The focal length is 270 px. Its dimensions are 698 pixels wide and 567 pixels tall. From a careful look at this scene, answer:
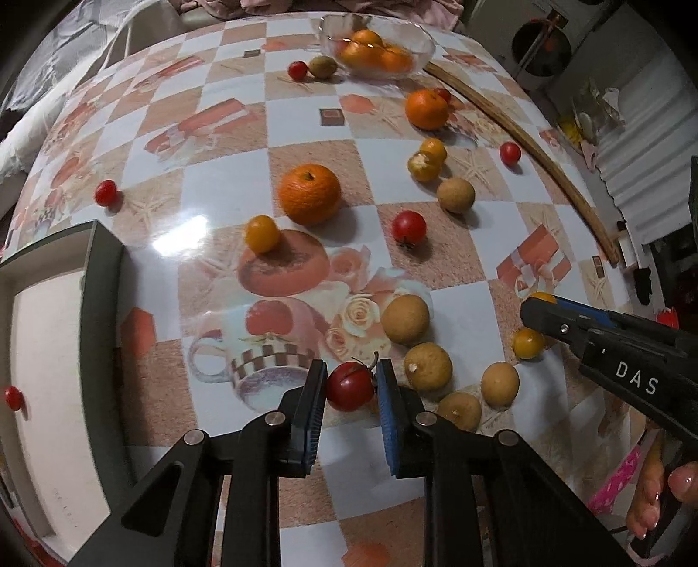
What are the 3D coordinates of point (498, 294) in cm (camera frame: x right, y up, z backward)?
(10.3, 0.3, -16.8)

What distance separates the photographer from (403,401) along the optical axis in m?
0.09

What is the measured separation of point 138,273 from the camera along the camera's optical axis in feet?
0.44

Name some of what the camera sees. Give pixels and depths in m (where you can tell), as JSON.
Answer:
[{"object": "red cherry tomato", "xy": [349, 385], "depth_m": 0.108}, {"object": "grey tray", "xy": [104, 279]}]

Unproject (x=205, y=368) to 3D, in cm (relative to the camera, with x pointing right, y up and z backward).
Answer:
(-8.1, -3.9, -13.0)

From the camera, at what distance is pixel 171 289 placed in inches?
5.37

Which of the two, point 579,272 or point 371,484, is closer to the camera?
point 371,484

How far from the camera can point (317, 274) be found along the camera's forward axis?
6.00 inches

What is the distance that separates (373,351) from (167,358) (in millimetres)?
121

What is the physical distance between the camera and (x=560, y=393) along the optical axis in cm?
15.9

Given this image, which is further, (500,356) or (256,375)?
(500,356)

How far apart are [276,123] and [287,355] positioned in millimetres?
175

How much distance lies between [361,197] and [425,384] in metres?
0.12

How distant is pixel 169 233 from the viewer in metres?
0.14

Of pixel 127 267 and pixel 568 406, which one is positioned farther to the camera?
pixel 568 406

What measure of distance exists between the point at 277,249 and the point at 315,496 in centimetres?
14.6

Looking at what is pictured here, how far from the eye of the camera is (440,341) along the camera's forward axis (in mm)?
153

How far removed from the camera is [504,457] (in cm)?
5.4
